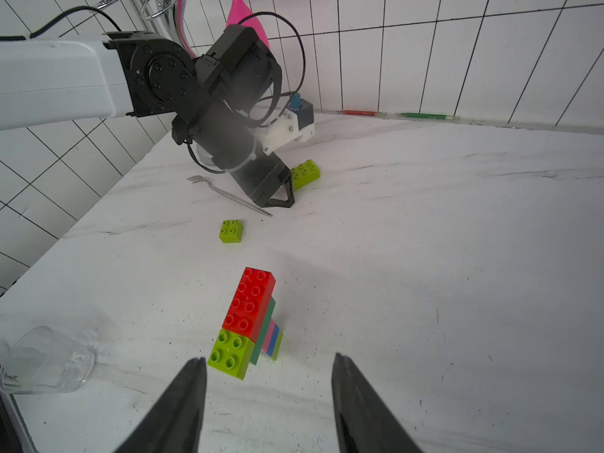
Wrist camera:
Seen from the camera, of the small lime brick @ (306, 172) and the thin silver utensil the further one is the thin silver utensil.
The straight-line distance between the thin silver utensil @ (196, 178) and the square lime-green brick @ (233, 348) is 406 mm.
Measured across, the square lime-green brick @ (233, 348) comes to 35 mm.
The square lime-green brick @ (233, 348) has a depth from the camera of 227 mm.
